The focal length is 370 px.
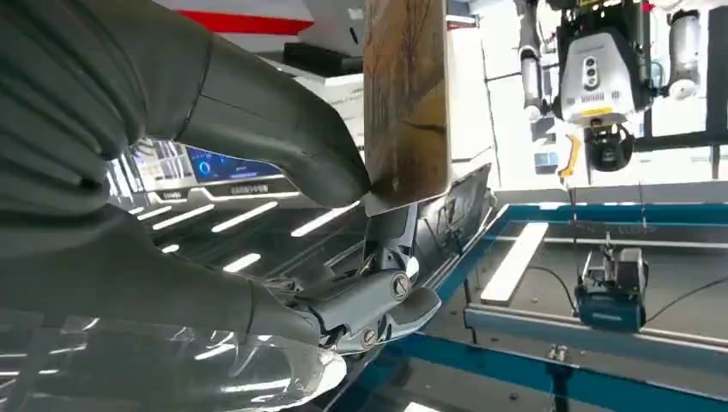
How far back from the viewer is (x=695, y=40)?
57.03 inches

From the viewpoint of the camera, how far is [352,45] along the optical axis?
106.8 cm
